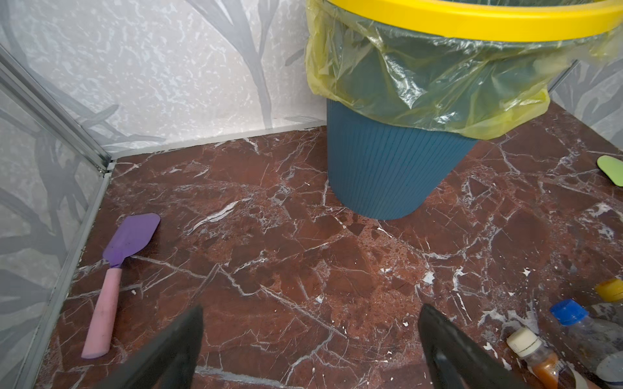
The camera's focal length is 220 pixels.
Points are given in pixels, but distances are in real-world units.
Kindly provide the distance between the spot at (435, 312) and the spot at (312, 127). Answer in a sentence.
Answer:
Taking depth into account, the spot at (435, 312) and the spot at (312, 127) are 49.0 cm apart.
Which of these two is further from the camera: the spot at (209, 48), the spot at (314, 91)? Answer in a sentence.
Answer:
Looking at the spot at (209, 48) and the spot at (314, 91), the one further back is the spot at (209, 48).
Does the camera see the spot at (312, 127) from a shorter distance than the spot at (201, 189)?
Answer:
No.
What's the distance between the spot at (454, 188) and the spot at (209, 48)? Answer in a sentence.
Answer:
The estimated distance from the spot at (209, 48) to the spot at (454, 188) is 53.2 cm.
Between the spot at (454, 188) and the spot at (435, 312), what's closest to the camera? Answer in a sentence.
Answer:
Checking the spot at (454, 188) against the spot at (435, 312), the one with less depth is the spot at (435, 312).
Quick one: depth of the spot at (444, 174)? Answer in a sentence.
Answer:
The camera is separated from the spot at (444, 174) by 29.4 cm.
